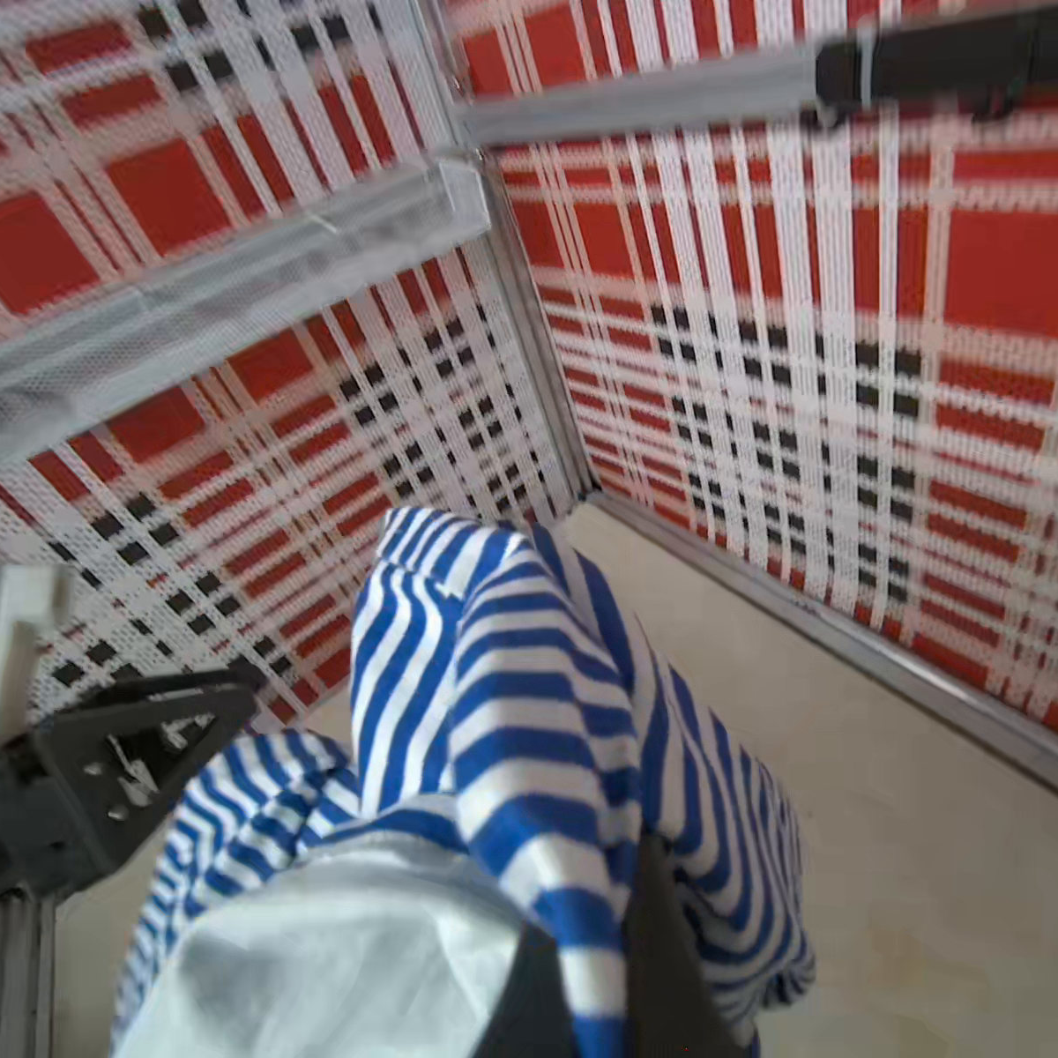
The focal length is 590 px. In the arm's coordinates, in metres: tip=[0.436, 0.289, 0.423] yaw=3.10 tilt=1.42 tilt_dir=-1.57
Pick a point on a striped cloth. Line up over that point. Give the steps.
Striped cloth: pixel (540, 740)
Where the gripper would land: (593, 855)
Error right in the image ≈ -0.002 m
Error up in the image ≈ 0.003 m
Image right, in the arm's axes = (cos(yaw), sin(yaw)) = (cos(3.10), sin(3.10)) = (-0.999, 0.042)
Image up, in the arm's axes = (-sin(yaw), cos(yaw)) = (-0.042, -0.999)
Move = error right × image right + error up × image up = -0.002 × (-0.999, 0.042) + 0.003 × (-0.042, -0.999) = (0.002, -0.003) m
Target = tip + move = (0.436, 0.289) + (0.002, -0.003) = (0.438, 0.286) m
Length of the move = √(0.002² + (-0.003)²) = 0.004 m
Already lined up (within 0.02 m)? 0.004 < 0.02, so yes
